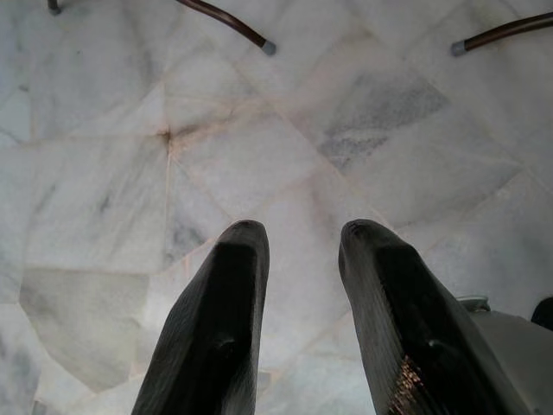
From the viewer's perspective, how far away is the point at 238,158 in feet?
2.537

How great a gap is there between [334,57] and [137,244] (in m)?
0.613

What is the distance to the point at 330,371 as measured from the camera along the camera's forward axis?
671mm

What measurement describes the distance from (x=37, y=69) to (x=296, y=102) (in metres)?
0.740

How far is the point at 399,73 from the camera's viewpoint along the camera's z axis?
725 millimetres

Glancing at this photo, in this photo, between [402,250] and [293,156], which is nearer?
[402,250]

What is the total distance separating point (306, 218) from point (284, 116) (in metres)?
0.231

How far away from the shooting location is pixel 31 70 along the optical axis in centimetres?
95.4

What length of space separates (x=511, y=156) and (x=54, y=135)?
41.87 inches

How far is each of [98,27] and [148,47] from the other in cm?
17.0

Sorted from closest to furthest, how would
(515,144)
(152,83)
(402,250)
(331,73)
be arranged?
(402,250) → (515,144) → (331,73) → (152,83)

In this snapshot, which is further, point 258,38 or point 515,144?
point 258,38

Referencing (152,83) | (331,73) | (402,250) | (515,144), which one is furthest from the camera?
(152,83)

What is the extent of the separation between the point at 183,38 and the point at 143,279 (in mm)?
592

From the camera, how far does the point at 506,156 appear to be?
0.658 meters

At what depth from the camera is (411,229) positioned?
672 millimetres

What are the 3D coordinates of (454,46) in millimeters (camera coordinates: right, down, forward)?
(357, -328, 708)

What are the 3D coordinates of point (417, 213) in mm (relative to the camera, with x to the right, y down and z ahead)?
(268, 14, 673)

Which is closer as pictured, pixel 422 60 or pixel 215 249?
pixel 215 249

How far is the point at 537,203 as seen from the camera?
2.078ft

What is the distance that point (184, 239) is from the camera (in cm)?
77.5

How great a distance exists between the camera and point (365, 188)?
2.300ft

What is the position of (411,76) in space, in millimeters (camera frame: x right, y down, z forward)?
(274, -270, 719)
